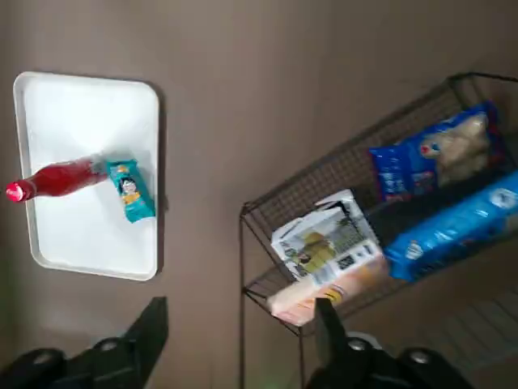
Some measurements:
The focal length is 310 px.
How far should the end effector advance along its axis to be level with the boxed snack seen at (312, 242)? In cm, please. Format: JSON
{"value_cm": 35.9}
What side-to-side motion aligns the claw with the boxed snack seen at (312, 242)? In cm, please. Format: JSON Use signs: + is left.
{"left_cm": -9.3}
